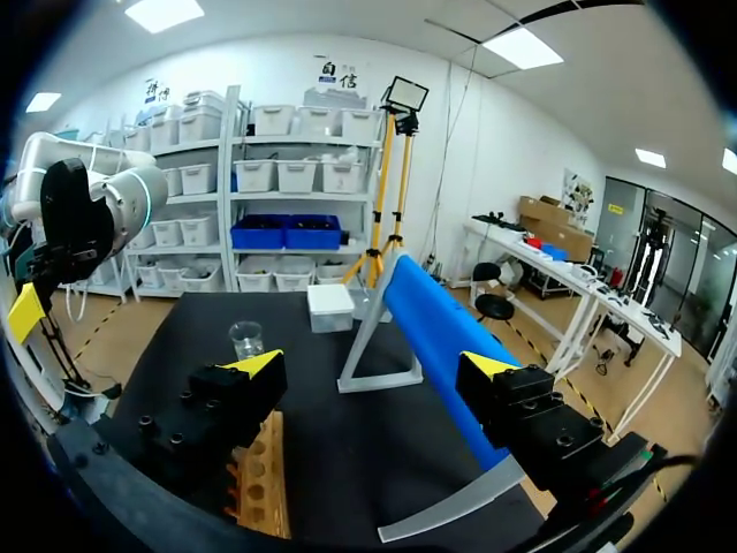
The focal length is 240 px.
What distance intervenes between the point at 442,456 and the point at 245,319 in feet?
1.794

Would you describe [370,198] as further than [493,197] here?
No

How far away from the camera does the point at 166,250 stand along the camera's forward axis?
1.480 metres

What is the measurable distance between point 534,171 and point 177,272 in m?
4.310

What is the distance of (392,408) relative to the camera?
379mm

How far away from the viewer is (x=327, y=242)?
1775 mm

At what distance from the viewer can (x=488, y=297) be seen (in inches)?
66.90

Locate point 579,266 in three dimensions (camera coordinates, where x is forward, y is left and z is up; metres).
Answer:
(1.270, -1.470, 0.015)

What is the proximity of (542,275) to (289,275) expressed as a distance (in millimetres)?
2948

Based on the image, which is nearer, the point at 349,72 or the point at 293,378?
the point at 293,378

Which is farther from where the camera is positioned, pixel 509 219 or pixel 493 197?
pixel 509 219

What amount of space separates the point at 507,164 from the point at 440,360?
10.482 ft

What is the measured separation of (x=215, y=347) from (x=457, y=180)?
2.677 metres

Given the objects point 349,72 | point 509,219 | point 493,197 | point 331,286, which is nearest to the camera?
point 331,286

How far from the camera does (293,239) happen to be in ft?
5.550

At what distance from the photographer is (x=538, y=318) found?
1.816 metres

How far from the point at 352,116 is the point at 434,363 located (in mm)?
1792

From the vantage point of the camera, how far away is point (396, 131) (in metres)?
1.799

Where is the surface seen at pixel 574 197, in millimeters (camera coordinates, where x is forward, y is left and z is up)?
(3050, -3520, 1251)

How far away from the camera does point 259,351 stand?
417mm

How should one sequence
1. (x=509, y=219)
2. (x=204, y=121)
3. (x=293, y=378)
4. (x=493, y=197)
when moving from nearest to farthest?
(x=293, y=378)
(x=204, y=121)
(x=493, y=197)
(x=509, y=219)

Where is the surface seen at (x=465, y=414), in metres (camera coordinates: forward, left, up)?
(0.147, -0.068, -0.107)

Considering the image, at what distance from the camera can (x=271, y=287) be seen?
1834 millimetres
